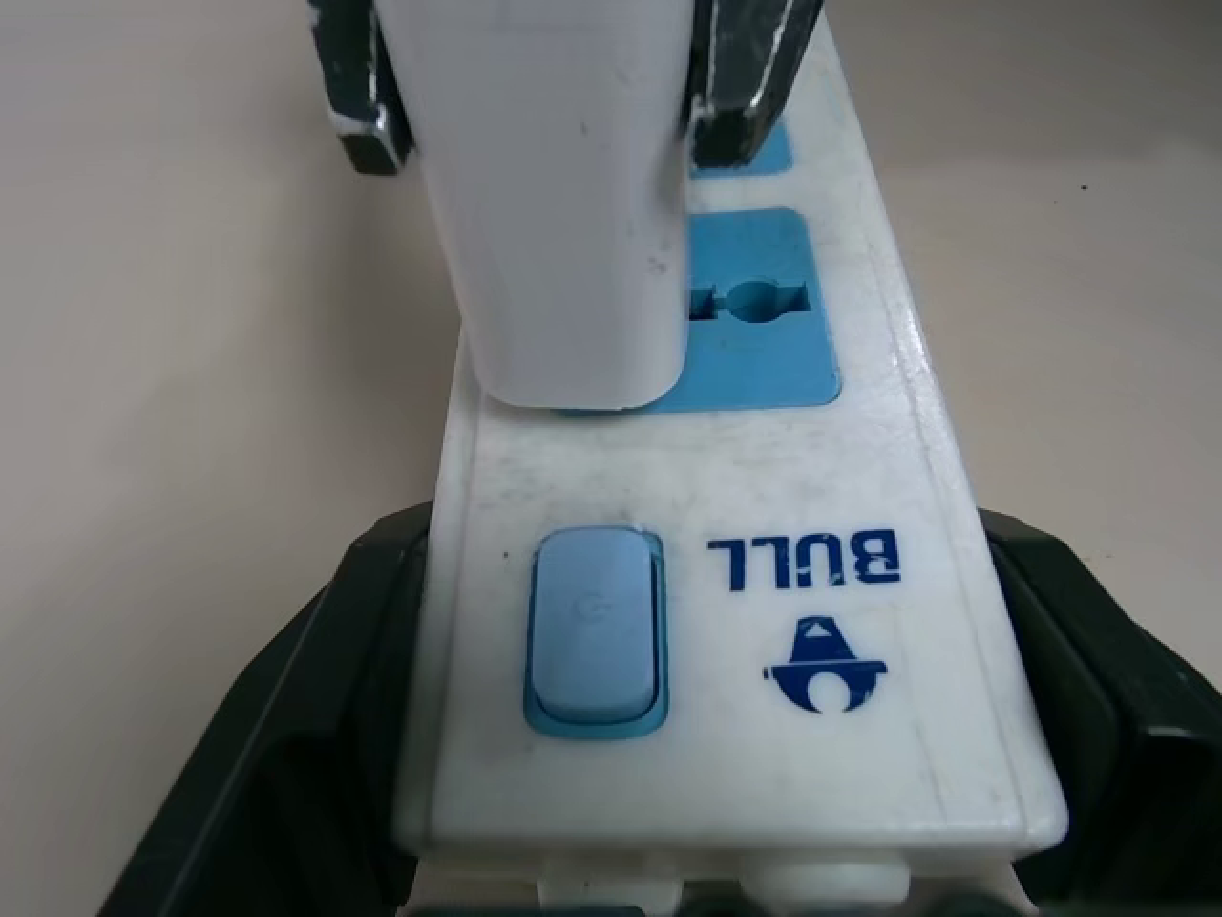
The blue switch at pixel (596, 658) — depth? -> 0.069 m.
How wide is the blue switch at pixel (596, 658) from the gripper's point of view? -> 0.013 m.
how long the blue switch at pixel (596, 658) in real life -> 0.020 m.
